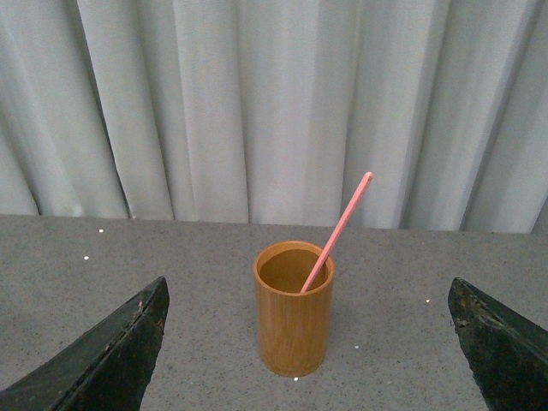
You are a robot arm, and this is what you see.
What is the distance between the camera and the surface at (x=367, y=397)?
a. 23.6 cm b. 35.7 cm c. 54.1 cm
b
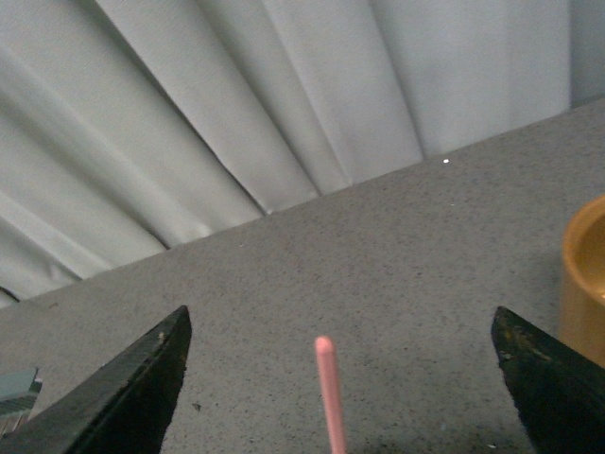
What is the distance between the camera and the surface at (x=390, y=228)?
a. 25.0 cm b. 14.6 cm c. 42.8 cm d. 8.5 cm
c
